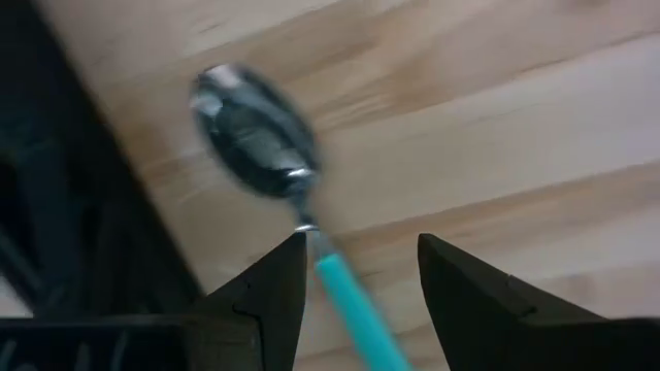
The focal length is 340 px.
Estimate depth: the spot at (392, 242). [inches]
5.9 inches

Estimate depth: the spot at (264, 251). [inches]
6.2 inches

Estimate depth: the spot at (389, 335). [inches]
6.3 inches

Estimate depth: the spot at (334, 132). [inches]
5.1 inches

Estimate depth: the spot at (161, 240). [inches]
5.9 inches

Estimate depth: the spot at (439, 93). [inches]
4.7 inches

